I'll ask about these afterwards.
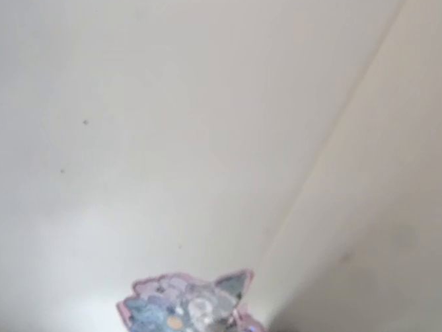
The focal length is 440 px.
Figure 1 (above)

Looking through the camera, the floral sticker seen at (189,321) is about 4.0 in away.
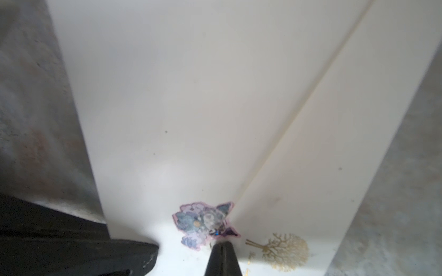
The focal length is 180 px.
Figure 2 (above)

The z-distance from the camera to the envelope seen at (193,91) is 2.8 in.
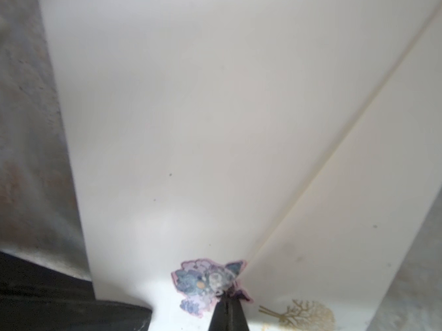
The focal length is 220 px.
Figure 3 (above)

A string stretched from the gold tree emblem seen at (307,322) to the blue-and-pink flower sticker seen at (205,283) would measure 1.7 in.
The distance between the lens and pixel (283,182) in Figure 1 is 3.2 in.
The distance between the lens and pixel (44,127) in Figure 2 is 3.8 in.
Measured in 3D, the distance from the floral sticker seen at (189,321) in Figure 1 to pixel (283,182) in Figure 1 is 1.6 in.
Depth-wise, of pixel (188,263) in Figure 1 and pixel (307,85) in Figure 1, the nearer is pixel (307,85) in Figure 1.
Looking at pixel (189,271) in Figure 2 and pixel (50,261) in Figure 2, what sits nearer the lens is pixel (50,261) in Figure 2.
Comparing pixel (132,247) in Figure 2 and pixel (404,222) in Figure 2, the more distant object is pixel (132,247) in Figure 2.
